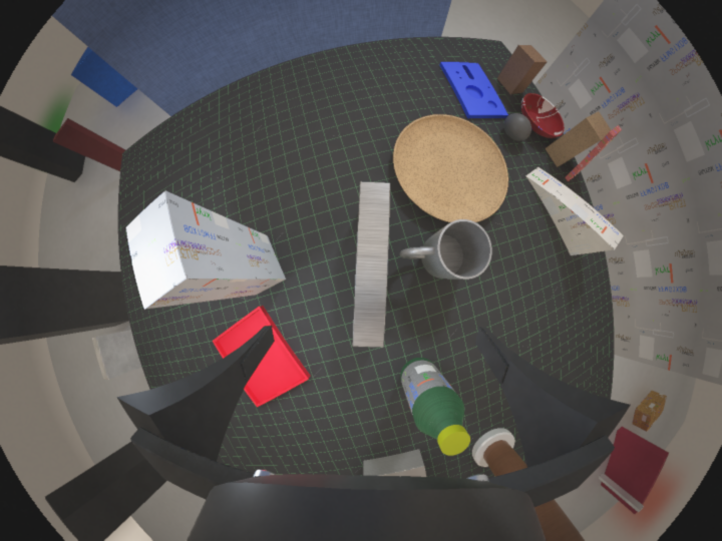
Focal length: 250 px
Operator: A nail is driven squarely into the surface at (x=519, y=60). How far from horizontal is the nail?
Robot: 0 degrees
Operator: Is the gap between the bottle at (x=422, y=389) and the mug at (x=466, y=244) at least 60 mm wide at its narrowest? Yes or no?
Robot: Yes
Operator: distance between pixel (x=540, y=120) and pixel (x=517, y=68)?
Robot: 130 mm
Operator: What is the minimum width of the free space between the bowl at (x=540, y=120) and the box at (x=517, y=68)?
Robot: 27 mm
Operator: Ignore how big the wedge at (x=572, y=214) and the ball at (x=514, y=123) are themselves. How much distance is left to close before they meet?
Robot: 63 mm
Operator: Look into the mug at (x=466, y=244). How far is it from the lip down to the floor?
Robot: 92 mm
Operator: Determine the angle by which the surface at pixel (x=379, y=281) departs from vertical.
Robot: 90 degrees
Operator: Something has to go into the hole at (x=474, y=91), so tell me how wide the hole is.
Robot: 40 mm
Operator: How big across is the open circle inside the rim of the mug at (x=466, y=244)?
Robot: 69 mm
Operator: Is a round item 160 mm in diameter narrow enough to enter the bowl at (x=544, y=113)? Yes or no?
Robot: No
